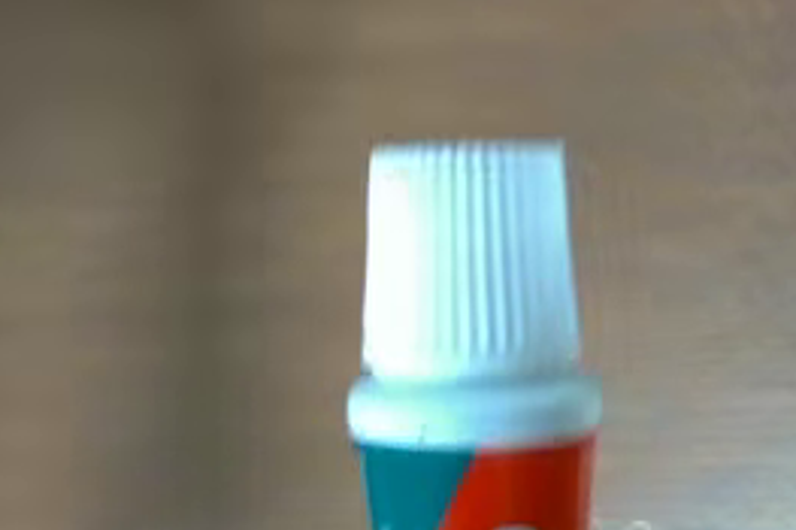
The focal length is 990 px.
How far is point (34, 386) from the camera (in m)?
0.18
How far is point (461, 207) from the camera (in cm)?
7.7
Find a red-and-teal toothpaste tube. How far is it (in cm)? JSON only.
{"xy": [473, 398], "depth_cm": 7.4}
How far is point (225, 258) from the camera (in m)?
0.18
